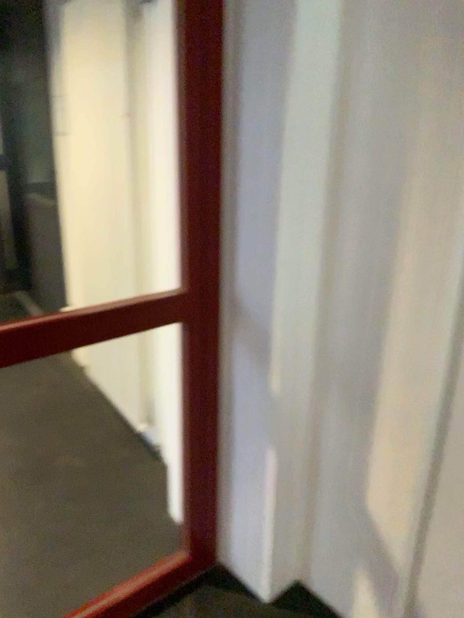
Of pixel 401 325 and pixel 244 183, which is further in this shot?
pixel 244 183

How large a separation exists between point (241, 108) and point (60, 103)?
1563 millimetres

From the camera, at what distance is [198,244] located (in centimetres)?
157

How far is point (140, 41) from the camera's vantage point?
196 cm

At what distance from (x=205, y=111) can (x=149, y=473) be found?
1.73m

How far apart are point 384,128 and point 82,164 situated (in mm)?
1679

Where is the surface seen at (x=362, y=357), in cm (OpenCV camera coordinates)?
(37, 15, 146)

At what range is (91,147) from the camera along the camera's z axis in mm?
2389

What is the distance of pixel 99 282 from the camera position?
8.22ft

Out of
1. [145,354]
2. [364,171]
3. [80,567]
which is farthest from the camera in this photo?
[145,354]

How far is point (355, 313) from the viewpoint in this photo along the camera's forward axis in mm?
1454

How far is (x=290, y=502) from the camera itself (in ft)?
5.85

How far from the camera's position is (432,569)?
1443mm

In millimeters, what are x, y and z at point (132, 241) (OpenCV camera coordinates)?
(-427, -265, 2273)

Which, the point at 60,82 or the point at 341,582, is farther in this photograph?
the point at 60,82

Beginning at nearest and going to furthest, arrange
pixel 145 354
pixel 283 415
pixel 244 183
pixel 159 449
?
pixel 244 183, pixel 283 415, pixel 145 354, pixel 159 449

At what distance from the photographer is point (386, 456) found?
4.80ft

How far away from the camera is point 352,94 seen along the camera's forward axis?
4.36 ft

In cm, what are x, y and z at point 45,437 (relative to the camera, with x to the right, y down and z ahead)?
(-98, 71, 276)

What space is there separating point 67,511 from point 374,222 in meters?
1.78

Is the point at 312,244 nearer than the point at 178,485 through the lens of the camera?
Yes

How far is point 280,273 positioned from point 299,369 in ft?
1.12

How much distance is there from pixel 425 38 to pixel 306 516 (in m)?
1.48
